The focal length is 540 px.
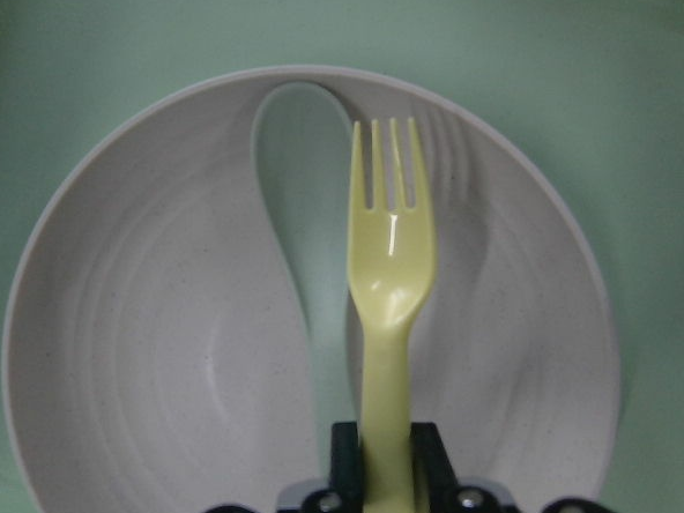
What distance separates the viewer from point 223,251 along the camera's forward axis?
0.197 metres

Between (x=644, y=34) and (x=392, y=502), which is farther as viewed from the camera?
(x=644, y=34)

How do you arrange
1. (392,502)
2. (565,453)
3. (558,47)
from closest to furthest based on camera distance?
(392,502)
(565,453)
(558,47)

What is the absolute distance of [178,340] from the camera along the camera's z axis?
0.647 feet

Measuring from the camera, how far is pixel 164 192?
0.628ft

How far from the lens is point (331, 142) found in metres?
0.180

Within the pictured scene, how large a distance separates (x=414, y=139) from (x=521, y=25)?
0.066 metres

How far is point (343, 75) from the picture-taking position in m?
0.167

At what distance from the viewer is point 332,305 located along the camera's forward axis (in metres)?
0.187

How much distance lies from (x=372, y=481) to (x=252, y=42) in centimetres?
15.7

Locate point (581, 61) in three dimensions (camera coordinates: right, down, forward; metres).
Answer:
(0.085, -0.069, 0.191)

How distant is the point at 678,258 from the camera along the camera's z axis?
18.8 cm

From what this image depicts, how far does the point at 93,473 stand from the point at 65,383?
0.033 meters

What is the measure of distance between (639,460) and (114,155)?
0.691 feet

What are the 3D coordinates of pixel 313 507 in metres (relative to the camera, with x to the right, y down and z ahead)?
(-0.006, 0.053, 0.111)

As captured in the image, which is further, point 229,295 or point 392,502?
point 229,295

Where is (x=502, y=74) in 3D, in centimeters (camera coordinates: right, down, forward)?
(5.8, -6.5, 19.4)

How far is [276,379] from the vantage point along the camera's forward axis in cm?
19.4

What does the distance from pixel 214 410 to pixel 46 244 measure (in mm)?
81

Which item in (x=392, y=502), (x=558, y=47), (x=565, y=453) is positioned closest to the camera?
(x=392, y=502)

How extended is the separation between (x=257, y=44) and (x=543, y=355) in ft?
0.496

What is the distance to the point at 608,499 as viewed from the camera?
0.623ft
